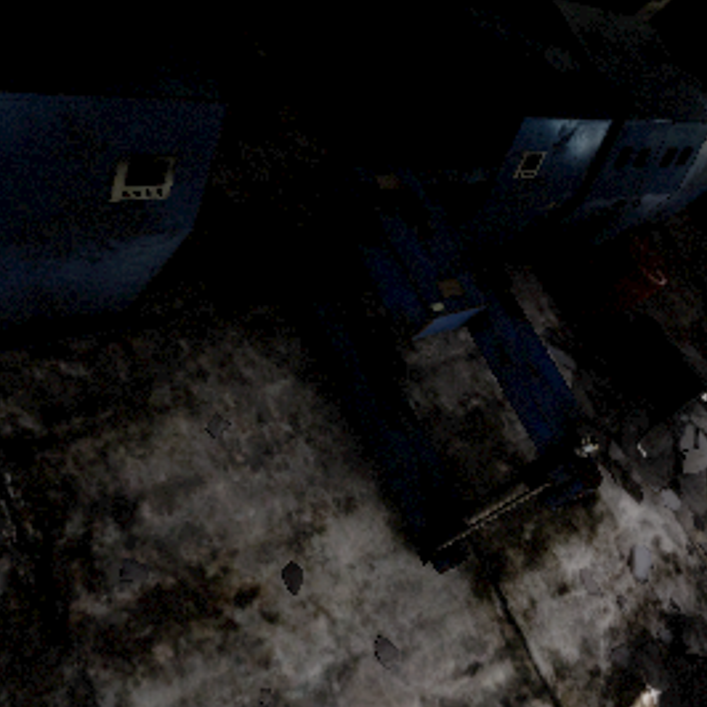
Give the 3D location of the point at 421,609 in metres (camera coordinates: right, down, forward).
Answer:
(0.51, 1.79, 5.98)

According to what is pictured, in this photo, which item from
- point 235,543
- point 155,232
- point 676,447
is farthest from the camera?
point 676,447

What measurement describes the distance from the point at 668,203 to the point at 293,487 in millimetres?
6674

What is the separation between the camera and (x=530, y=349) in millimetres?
5391

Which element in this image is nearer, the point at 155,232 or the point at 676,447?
the point at 155,232

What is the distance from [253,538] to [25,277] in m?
2.05

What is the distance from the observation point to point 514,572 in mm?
6620

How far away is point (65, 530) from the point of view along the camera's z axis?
196 inches

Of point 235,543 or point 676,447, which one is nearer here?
point 235,543

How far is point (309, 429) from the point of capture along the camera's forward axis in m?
6.19

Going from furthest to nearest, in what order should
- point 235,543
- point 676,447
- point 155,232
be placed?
1. point 676,447
2. point 235,543
3. point 155,232

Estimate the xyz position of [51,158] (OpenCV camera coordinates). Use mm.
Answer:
(-1360, -914, 4220)

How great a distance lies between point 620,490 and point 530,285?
2268 millimetres

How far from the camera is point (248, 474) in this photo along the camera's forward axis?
5748 millimetres

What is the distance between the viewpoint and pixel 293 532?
572 cm

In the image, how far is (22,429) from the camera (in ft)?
16.8

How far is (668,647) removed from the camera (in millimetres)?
7202

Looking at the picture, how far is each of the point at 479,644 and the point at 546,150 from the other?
4.01m

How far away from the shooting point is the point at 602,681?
658 centimetres

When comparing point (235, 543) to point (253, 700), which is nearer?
point (253, 700)

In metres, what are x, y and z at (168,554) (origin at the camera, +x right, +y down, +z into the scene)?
(-1.02, 1.16, 5.21)

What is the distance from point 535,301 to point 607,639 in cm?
337

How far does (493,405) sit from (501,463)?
56 cm
